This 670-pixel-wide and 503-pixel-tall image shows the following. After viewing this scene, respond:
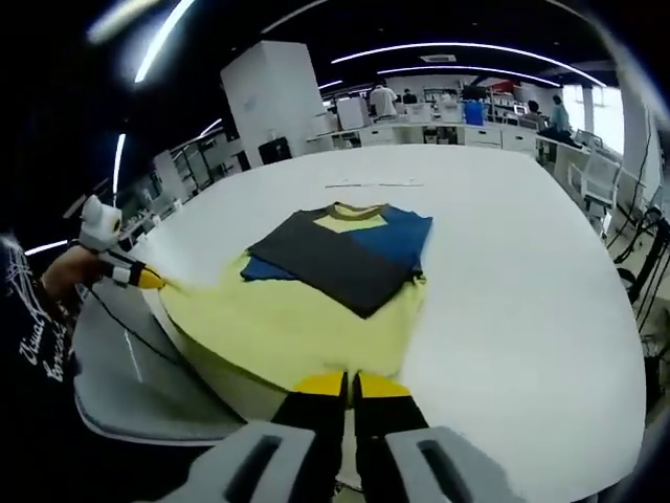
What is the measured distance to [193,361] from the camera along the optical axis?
23.8 centimetres

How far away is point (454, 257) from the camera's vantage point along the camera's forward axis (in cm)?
28.5

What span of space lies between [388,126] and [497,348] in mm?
2449

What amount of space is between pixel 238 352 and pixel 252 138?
342.2cm

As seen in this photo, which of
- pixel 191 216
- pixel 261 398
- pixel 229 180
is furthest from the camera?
pixel 229 180

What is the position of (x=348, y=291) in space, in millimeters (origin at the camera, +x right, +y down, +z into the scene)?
(2, 29, 278)

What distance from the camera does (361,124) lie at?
214.9 cm

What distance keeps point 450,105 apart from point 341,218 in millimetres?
2284

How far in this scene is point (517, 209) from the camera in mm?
346

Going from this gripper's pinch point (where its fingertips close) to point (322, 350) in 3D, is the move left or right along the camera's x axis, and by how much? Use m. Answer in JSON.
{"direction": "left", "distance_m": 0.035}

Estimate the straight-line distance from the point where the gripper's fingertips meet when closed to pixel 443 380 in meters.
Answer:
0.097

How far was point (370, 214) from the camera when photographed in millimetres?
420

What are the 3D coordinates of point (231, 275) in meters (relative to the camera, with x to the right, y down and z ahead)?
(-0.213, 0.011, 0.372)

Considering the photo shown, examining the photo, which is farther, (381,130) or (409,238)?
(381,130)

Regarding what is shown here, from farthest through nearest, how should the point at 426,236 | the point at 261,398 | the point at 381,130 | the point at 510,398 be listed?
the point at 381,130 → the point at 426,236 → the point at 261,398 → the point at 510,398

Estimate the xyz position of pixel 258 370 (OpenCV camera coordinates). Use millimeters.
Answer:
(-90, 103, 195)

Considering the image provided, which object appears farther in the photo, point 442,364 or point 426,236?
point 426,236

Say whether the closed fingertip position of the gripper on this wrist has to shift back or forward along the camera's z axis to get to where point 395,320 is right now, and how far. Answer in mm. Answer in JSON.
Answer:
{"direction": "forward", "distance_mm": 105}

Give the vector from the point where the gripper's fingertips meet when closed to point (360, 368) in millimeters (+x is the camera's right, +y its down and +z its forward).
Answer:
(2, 36, 61)

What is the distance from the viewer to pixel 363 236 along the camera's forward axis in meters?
0.367

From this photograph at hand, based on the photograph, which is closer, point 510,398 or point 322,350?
point 510,398

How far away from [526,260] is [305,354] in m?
0.320

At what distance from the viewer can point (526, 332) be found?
0.560 feet

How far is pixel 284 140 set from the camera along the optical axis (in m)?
2.464

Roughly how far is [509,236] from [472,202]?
5.18 inches

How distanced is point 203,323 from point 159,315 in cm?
23.6

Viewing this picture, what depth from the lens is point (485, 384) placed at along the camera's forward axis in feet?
0.494
